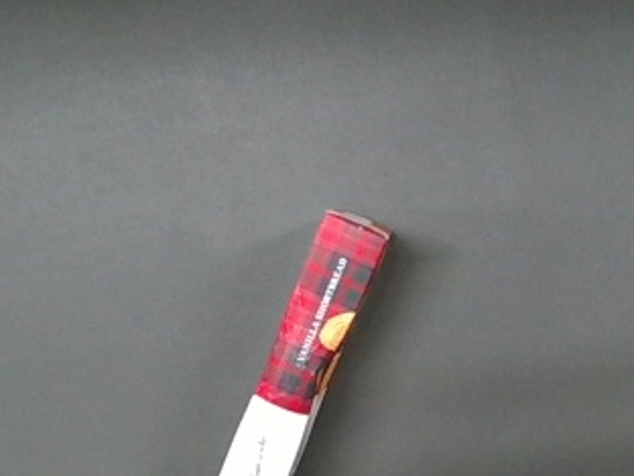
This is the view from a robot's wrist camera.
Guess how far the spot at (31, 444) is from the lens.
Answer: 58.6cm
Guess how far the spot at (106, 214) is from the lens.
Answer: 57.3cm
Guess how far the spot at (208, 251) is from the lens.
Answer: 56.7cm
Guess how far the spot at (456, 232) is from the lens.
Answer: 54.9cm
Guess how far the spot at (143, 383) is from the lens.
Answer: 57.6cm
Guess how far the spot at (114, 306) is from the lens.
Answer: 57.5cm
